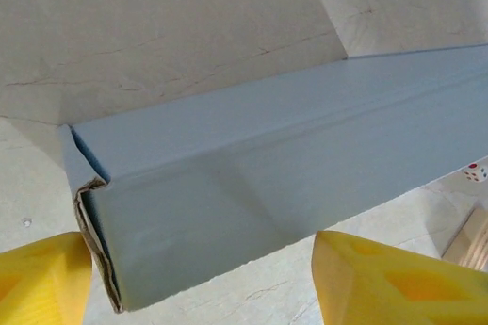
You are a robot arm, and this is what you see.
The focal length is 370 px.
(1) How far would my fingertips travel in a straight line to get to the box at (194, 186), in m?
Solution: My estimate: 0.019 m.
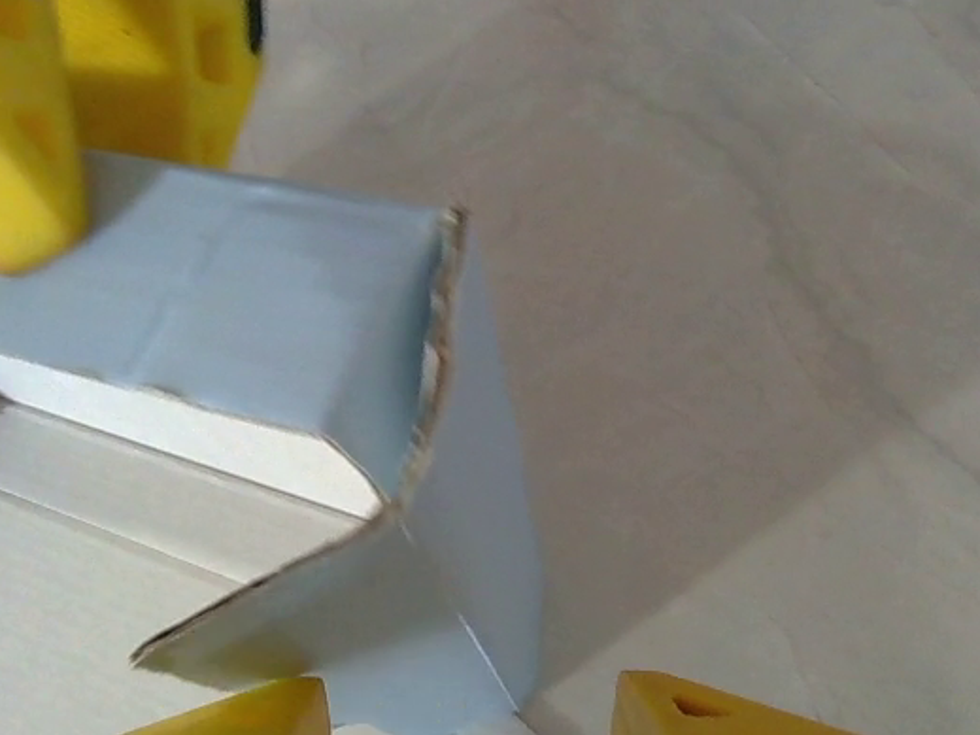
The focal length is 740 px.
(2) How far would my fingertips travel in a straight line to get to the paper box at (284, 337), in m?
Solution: My estimate: 0.052 m.
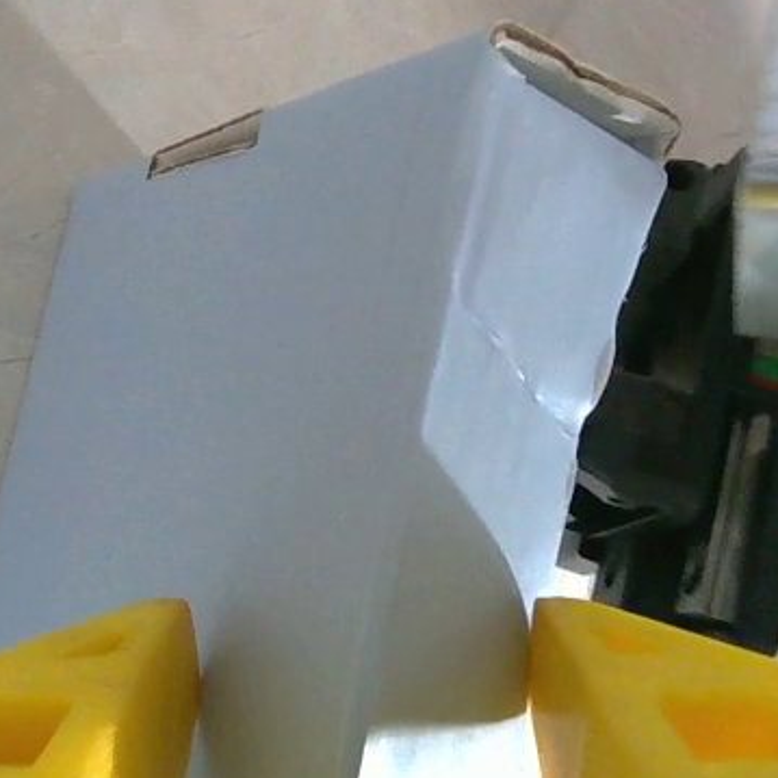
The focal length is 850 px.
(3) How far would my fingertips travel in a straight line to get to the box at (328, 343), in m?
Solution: My estimate: 0.033 m.
